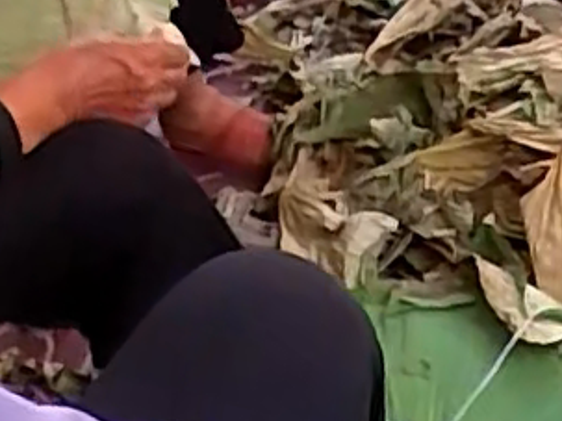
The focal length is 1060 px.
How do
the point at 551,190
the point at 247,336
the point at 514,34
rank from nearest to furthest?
the point at 247,336, the point at 551,190, the point at 514,34

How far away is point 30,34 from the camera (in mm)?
925

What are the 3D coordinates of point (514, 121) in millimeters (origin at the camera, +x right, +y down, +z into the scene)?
(281, -106, 1250)

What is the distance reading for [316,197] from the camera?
1313 mm

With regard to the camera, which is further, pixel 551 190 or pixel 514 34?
pixel 514 34

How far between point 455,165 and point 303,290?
73.7cm

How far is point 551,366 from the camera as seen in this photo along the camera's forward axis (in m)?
1.064

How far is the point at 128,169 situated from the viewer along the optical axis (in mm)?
825

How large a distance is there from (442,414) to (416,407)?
0.114ft

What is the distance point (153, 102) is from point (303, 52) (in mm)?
905

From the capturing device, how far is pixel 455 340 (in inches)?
43.81

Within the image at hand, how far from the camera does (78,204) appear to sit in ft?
2.746

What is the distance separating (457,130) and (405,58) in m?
0.342

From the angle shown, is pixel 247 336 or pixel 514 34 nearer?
pixel 247 336

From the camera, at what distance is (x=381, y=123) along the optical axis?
1.302m

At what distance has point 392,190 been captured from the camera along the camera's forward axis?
1299 mm

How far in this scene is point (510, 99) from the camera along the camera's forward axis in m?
1.350

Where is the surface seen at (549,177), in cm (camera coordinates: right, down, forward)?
(30.3, -3.6, 116.8)

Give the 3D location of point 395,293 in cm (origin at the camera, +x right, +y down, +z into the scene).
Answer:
(13.2, 9.5, 121.2)

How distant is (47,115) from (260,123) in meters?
0.712

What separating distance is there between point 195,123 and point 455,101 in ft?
1.209

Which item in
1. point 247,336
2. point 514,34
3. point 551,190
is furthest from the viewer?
point 514,34
